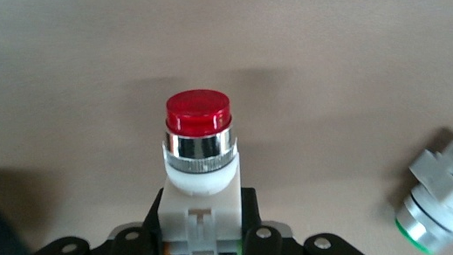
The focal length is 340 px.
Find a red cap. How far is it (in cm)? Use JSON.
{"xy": [200, 111], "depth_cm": 11.8}
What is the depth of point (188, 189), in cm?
12.3
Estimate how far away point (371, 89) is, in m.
0.17
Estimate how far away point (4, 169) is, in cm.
17.6
